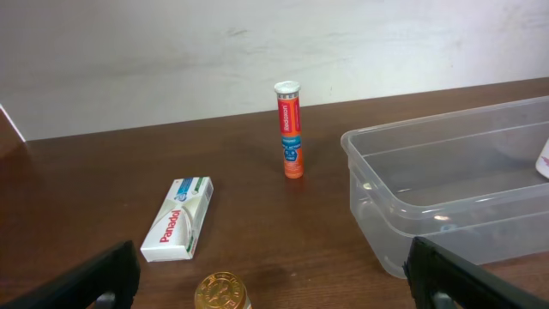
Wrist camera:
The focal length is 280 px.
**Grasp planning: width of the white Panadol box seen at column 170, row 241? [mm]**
About 55 millimetres, judging by the image.

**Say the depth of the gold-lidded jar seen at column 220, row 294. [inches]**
Depth: 8.2 inches.

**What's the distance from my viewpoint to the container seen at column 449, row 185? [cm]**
It's roughly 34.9 centimetres from the lens.

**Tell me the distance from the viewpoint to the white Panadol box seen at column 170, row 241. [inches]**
It's 11.6 inches away.

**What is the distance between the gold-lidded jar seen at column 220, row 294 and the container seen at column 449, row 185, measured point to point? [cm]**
Around 30.4 centimetres.

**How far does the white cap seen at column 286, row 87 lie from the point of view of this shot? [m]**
About 0.339 metres.

